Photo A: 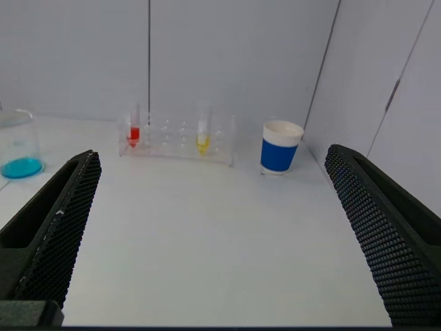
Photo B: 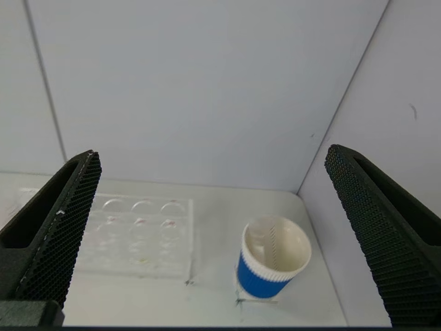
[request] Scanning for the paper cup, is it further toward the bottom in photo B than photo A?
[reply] Yes.
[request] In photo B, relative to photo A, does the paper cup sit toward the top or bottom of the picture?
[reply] Bottom.
